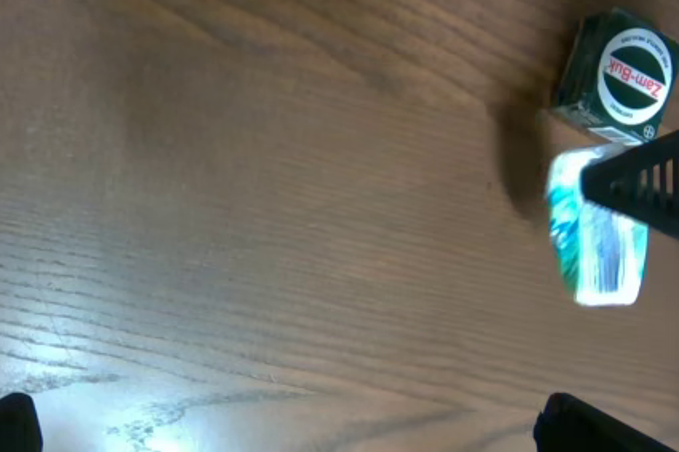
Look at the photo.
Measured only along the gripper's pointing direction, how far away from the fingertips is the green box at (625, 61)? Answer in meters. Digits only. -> 0.252
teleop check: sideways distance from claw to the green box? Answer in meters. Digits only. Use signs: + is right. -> 0.204
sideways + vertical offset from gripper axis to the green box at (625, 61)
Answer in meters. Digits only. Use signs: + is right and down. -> [0.204, -0.034]
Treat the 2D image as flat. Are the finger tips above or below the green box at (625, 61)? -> below
